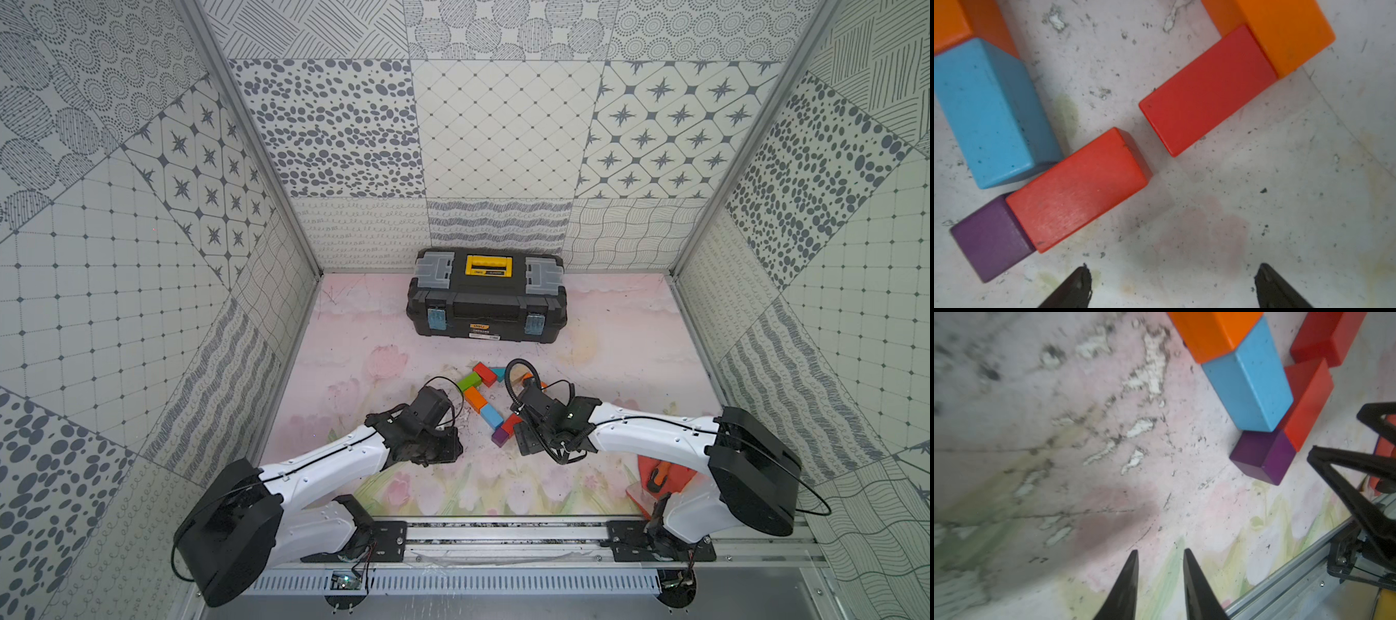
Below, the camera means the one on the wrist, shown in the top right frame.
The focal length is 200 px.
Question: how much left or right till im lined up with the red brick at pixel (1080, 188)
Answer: 43 millimeters left

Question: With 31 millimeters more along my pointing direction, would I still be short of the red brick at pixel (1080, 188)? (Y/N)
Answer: N

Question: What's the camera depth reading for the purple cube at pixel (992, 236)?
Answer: Approximately 95 millimeters

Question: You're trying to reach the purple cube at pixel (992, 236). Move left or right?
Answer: Left

